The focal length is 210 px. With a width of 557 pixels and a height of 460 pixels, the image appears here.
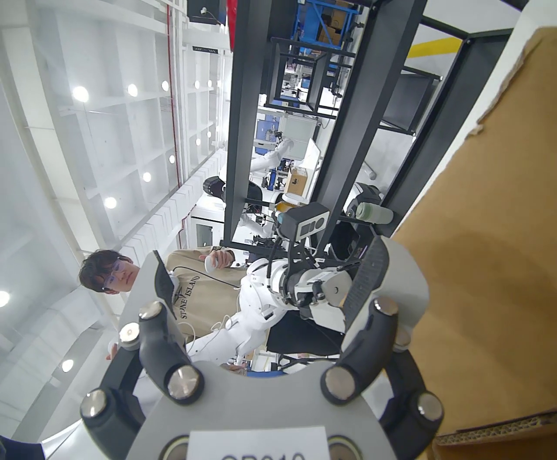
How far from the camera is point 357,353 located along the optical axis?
0.060 meters

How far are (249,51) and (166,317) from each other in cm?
58.0

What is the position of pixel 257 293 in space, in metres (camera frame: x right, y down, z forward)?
(-0.031, 0.118, 0.379)

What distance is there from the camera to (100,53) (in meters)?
2.905

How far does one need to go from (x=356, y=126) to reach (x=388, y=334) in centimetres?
62.4

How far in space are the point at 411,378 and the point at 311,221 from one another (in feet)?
0.698

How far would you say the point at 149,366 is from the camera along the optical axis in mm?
62

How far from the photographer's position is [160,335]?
0.068 m

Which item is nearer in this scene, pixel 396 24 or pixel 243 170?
pixel 396 24

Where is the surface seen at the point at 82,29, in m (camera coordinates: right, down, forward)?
(-2.691, -2.803, 2.543)

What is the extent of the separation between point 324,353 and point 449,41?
186.7 cm

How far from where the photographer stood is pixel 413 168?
0.839 metres

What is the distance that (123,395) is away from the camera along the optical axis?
0.207 feet

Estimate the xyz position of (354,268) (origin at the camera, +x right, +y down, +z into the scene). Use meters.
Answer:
(0.107, 0.055, 0.282)

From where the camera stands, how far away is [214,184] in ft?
5.157

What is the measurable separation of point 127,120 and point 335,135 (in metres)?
4.502

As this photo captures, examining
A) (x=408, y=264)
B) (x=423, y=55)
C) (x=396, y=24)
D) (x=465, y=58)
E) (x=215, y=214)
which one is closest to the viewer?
(x=408, y=264)

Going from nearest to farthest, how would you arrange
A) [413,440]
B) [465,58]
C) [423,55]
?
[413,440] → [465,58] → [423,55]

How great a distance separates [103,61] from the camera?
3.001 m

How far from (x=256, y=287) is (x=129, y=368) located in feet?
1.018

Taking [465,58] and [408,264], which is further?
[465,58]

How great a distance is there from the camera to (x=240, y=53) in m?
0.429

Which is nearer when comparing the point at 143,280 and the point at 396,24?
the point at 143,280
